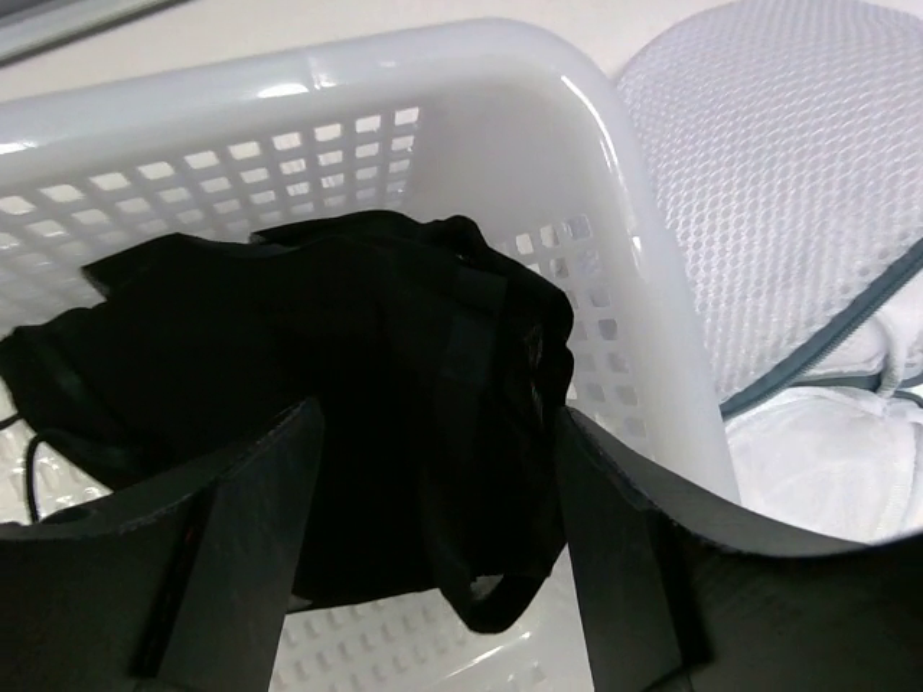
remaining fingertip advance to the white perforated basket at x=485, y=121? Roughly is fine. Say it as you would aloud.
Sixty-four millimetres.
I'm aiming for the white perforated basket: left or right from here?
Right.
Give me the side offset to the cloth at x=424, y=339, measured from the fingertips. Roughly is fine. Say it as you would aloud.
Left four millimetres.
